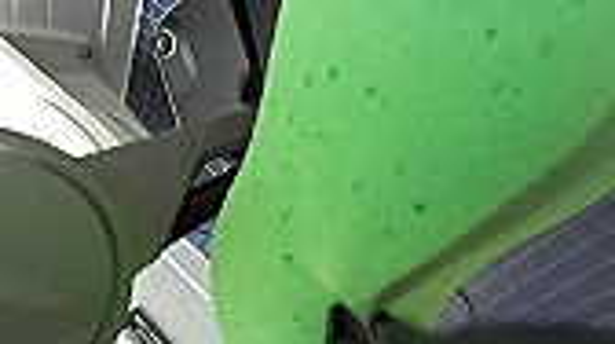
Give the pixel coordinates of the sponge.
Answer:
(386, 137)

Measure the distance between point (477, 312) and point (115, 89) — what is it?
134.2 cm

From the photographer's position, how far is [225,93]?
1.990ft

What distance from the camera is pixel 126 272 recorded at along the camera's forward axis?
160 mm

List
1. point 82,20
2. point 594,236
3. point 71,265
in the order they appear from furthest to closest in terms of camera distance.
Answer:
point 82,20, point 594,236, point 71,265

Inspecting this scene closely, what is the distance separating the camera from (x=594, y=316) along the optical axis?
631mm

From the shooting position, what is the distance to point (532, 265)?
2.129 feet

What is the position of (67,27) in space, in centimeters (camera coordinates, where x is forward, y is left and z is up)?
(91.0, 66.3, 42.4)

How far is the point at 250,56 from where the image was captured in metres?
0.57

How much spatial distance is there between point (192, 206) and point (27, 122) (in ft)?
2.35

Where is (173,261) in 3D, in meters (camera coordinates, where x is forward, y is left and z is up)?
(1.204, 0.471, -0.328)

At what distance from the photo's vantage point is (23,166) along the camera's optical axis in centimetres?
13.5

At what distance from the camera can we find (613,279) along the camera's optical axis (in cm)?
59.1

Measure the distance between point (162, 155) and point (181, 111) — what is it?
522 millimetres

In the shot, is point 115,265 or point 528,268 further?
point 528,268

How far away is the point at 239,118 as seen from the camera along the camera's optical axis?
29.0cm

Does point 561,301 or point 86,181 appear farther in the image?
point 561,301

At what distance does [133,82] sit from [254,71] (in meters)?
0.82
